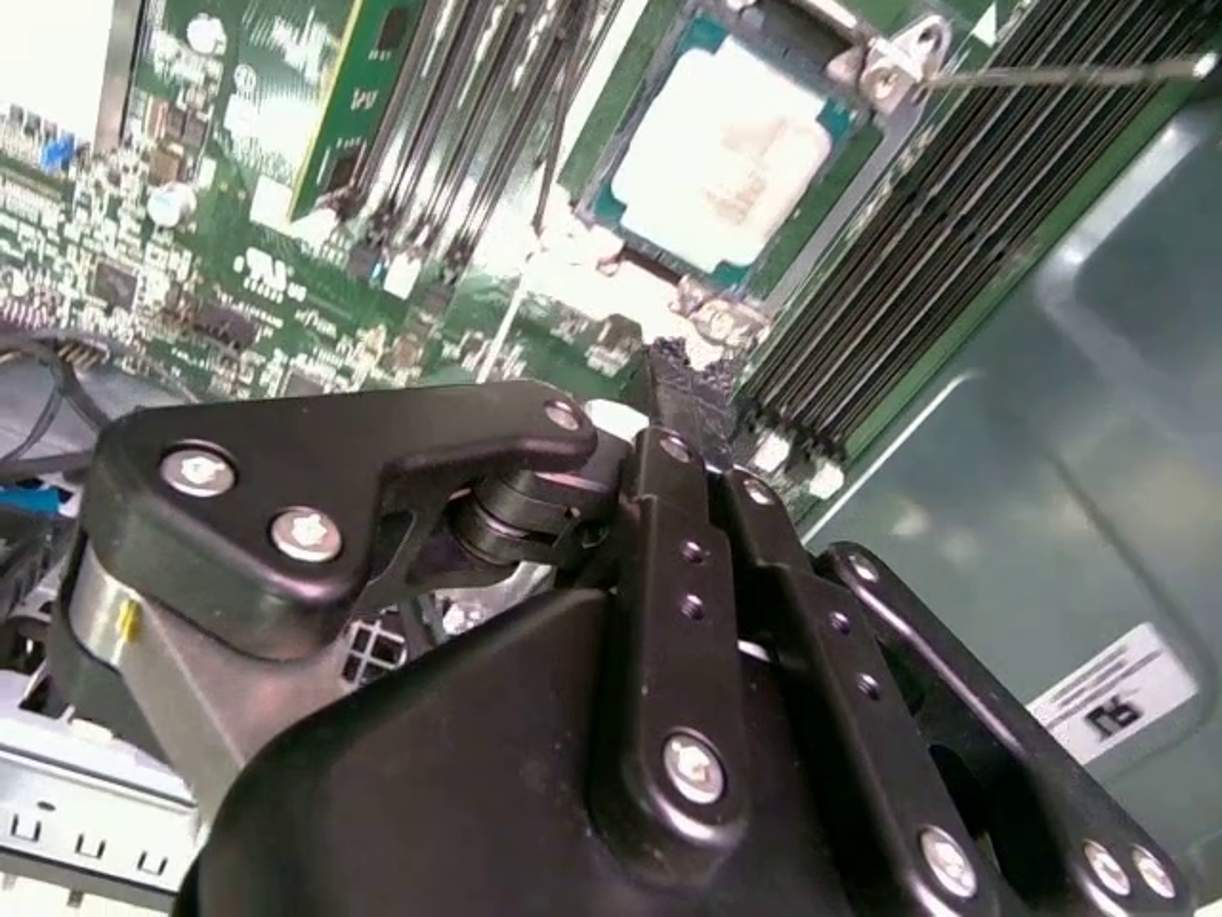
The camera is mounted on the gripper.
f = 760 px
will need to grip the cpu, how wide is it
4.3 centimeters or so.
Please compute the straight-line distance between the green motherboard located at [249, 249] and the cpu located at [734, 144].
Roughly 13.4 centimeters.
